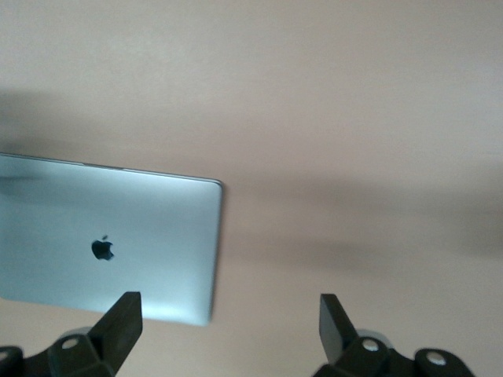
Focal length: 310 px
[request] Along the approach vector, what's the offset from the TCP to the grey laptop?
[reply] 23.9 cm
[request] Identify whether the grey laptop is left or right of the gripper in the image.
[reply] left
